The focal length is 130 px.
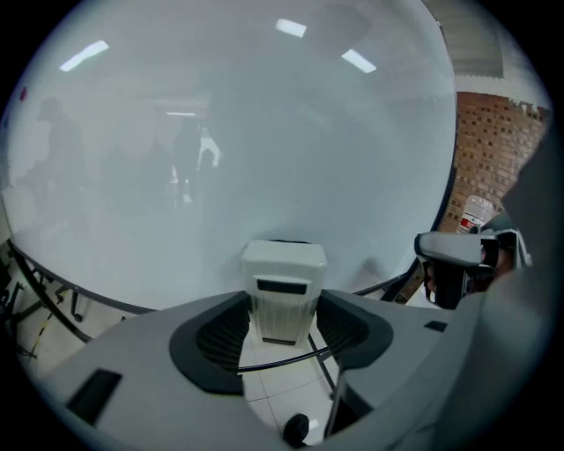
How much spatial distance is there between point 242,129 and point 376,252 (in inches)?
9.24

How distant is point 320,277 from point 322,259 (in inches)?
0.41

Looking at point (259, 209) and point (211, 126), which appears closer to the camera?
point (211, 126)

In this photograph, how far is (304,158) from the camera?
95 mm

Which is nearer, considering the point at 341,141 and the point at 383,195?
the point at 341,141

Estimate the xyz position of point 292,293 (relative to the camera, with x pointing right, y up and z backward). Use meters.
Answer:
(0.007, -0.043, -0.076)

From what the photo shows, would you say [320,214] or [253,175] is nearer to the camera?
[253,175]

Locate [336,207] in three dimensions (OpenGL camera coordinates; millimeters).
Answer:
(53, 16, -123)

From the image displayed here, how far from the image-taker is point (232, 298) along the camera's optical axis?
2.89 inches

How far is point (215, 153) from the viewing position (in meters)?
0.078

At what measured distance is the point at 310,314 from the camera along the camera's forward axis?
0.082 metres

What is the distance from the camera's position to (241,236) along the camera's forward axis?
0.107 meters

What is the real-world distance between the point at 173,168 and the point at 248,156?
53 millimetres

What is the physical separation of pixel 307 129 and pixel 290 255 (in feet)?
0.301

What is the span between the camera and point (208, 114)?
0.065 metres

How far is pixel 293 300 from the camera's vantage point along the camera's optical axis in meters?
0.077

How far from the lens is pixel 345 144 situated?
0.099m
